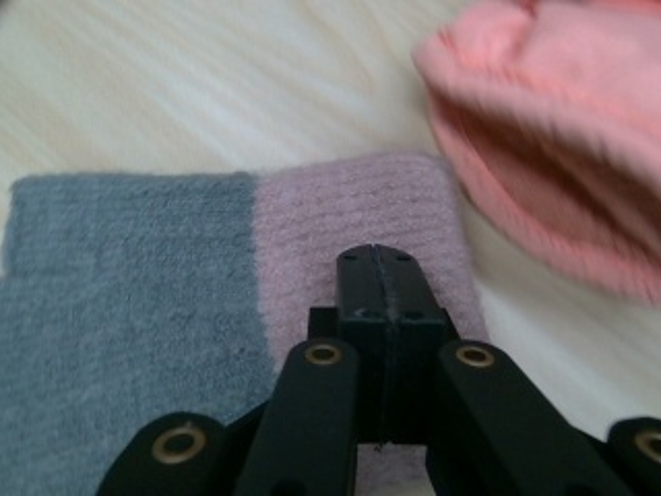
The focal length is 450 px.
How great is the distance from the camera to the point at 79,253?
0.352 feet

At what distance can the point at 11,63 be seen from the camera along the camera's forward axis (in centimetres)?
14.0

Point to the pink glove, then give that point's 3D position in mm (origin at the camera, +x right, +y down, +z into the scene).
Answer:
(604, 156), at (59, -20, 96)

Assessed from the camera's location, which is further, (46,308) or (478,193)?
(478,193)

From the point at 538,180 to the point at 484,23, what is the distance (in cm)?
4.5

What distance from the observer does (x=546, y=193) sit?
128mm

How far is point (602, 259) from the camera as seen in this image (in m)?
0.128

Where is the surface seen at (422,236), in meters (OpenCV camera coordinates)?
(0.022, -0.003, 0.108)

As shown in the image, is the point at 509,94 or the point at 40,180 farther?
the point at 40,180

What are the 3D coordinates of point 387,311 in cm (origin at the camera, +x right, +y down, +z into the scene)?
(1.0, 1.1, 7.6)

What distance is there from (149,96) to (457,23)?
0.309ft

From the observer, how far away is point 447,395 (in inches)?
2.55

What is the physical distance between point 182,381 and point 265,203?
0.045 m

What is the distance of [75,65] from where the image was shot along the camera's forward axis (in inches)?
5.58

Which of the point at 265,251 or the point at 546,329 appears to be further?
the point at 546,329

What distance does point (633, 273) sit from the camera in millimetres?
126

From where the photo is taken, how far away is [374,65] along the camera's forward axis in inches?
6.04

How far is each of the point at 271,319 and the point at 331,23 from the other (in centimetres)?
11.2
